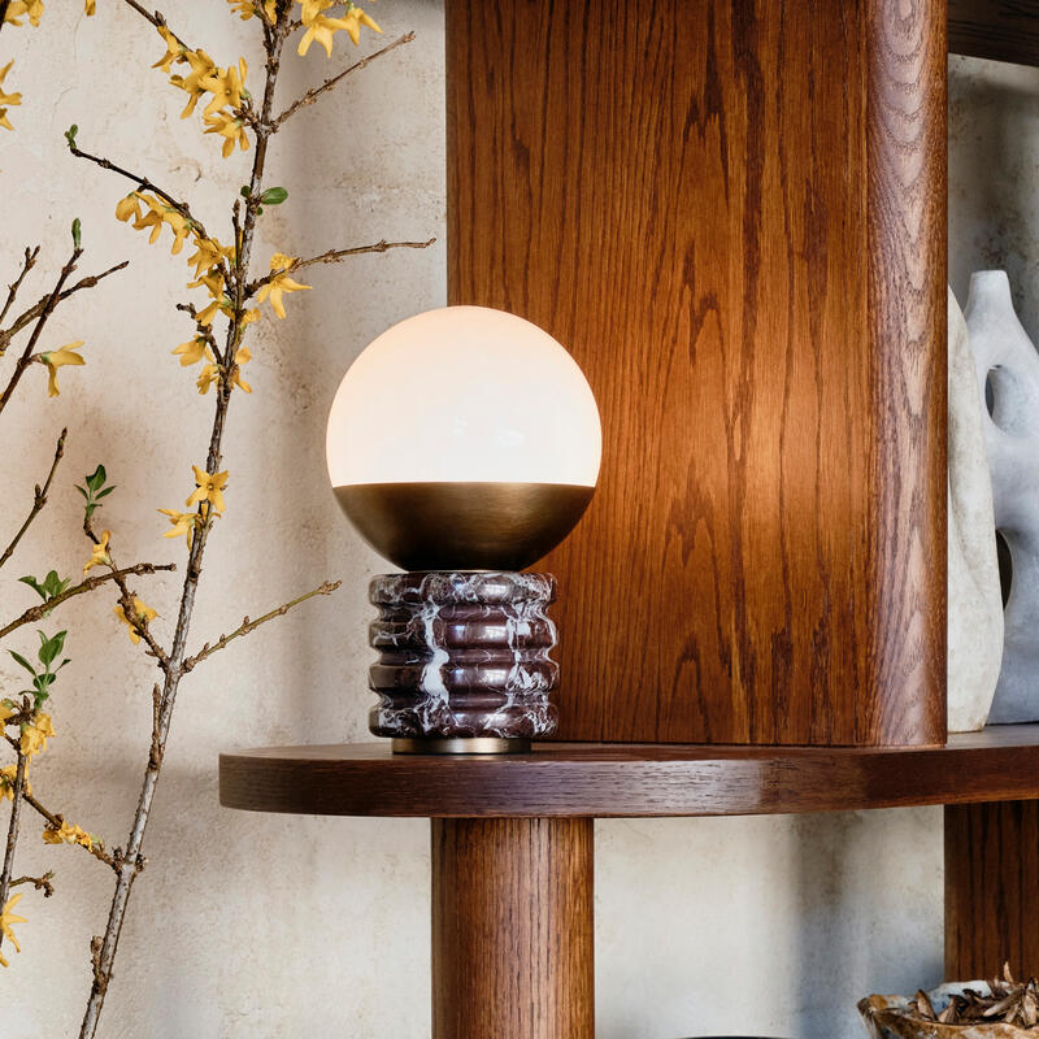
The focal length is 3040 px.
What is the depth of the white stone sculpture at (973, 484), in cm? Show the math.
Edges: (951, 290), (948, 731)
Real span ~ 37.2 cm
Span in pixels = sqrt((951 - 948)**2 + (731 - 290)**2) = 441 px
Depth = focal length * real span / span in pixels = 3040 * 37.2 / 441 = 256.4 cm
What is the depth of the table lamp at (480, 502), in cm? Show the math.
Edges: (463, 305), (463, 755)
Real span ~ 32.4 cm
Span in pixels = 755 - 305 = 450 px
Depth = focal length * real span / span in pixels = 3040 * 32.4 / 450 = 218.9 cm
